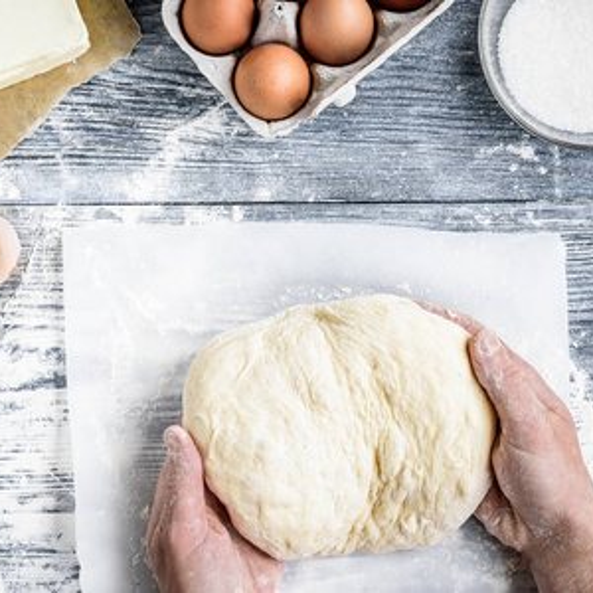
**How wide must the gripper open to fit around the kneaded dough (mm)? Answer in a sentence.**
I'd put it at 187 millimeters.

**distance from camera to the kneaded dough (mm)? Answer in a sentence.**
I'd say 733 millimeters.

